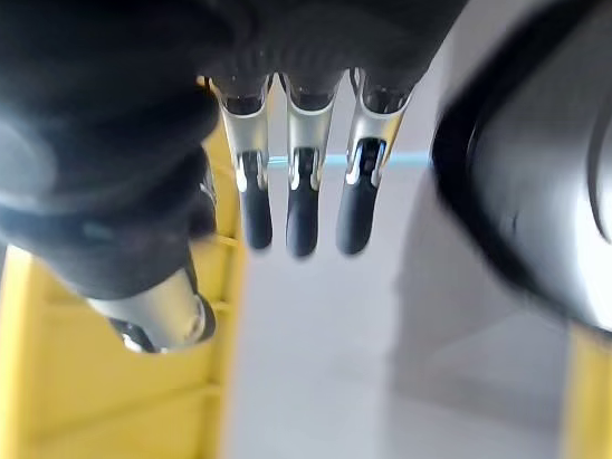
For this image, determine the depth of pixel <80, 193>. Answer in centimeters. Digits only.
4.6
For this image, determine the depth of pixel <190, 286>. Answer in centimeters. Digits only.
7.6
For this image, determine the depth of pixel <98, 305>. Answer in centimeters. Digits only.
6.3
